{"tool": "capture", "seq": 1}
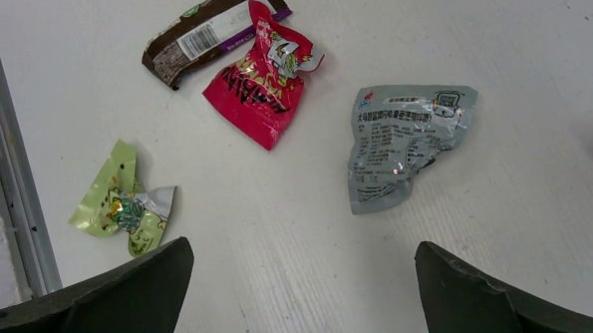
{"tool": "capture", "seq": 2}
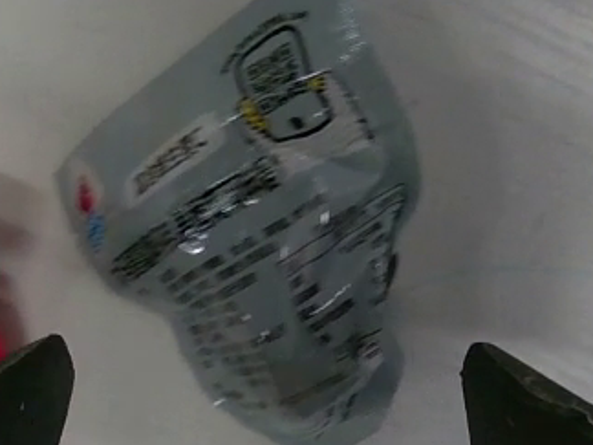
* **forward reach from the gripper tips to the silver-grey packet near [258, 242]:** 16 mm
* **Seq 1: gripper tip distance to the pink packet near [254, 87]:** 210 mm
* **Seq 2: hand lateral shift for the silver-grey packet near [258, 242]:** Left by 1 mm
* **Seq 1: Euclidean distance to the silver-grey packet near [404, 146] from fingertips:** 151 mm
